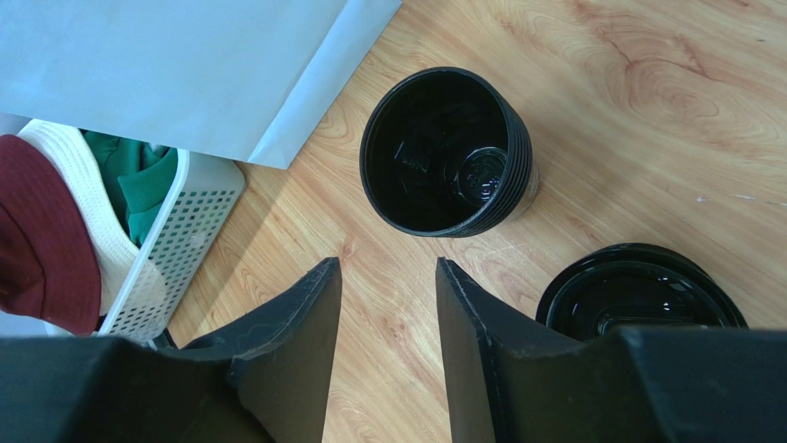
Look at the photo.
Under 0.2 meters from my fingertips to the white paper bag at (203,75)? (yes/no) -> No
